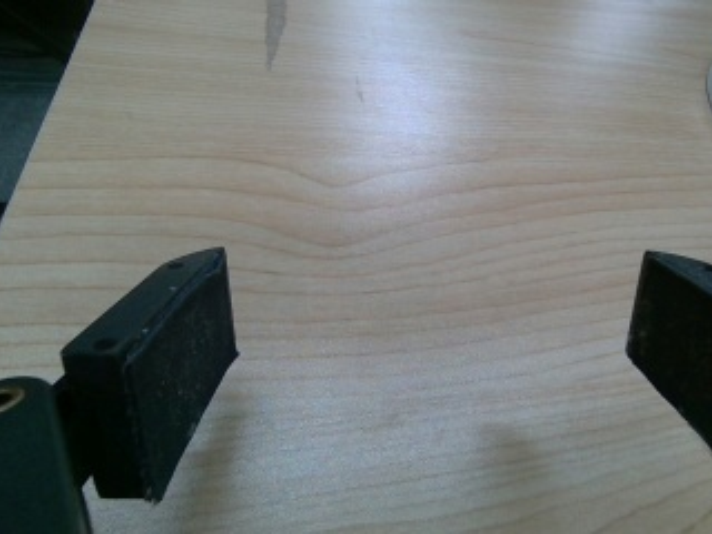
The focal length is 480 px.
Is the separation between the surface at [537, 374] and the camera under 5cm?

no

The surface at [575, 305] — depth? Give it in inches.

5.5in

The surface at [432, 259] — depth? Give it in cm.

14.3cm

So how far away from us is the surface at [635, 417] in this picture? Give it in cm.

12.0cm

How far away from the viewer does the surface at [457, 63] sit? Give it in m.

0.212m

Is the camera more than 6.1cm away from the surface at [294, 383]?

yes

